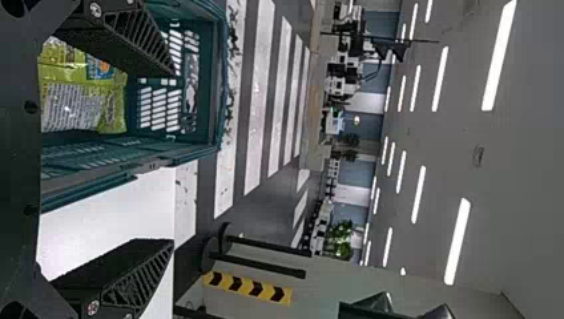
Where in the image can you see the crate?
[133,152]

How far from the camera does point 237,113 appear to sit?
2780mm

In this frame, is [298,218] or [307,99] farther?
[298,218]

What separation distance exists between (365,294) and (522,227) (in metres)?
1.528

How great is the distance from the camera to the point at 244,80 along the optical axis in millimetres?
2836

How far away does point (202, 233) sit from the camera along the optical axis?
2.441m

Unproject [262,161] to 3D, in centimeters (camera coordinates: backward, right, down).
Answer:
(-382.1, -25.6, 4.4)

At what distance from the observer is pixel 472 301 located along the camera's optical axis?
255.7 cm

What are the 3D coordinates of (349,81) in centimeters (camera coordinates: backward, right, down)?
(-937.8, 218.1, -249.3)

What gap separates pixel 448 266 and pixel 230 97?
365.9 centimetres

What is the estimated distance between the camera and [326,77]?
8.677 meters

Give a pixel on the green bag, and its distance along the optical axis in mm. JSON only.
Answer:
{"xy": [80, 100], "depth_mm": 338}

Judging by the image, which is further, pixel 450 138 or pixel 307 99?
pixel 307 99

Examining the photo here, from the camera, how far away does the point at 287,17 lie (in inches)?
158.21

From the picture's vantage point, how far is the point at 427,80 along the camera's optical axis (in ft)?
22.012

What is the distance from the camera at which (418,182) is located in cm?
632.3

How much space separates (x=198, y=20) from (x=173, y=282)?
2119 mm

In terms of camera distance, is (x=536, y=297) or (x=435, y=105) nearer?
(x=536, y=297)

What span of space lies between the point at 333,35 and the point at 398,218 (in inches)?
195.46
